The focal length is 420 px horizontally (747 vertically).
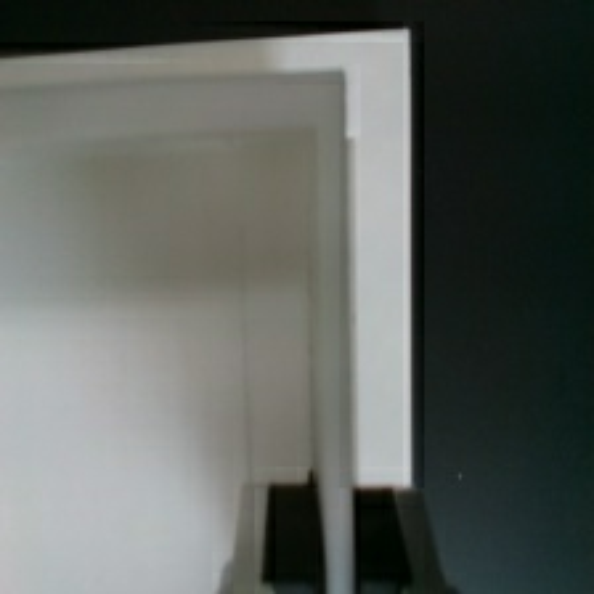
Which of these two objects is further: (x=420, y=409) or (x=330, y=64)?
(x=420, y=409)

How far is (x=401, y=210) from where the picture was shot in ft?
0.529

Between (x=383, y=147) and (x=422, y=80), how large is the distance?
33mm

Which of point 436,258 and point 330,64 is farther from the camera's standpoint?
point 436,258

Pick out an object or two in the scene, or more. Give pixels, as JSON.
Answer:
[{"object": "thin case wall", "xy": [332, 319]}]

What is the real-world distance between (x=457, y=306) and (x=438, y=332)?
0.010 metres

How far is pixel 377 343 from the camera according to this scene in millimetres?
166

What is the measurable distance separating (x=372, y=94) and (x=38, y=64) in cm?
10.7

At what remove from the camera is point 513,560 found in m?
0.195

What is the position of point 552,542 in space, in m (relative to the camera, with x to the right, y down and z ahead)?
(0.117, 0.065, 0.195)

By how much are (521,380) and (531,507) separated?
0.114 feet

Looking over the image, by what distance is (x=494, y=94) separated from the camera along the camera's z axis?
0.179m

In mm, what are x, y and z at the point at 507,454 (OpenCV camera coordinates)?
(94, 42, 191)

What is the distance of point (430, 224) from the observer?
0.595ft

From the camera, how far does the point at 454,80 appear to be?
17.8 cm

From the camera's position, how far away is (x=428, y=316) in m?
0.184

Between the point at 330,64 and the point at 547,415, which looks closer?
the point at 330,64

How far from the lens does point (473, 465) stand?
19.1 cm
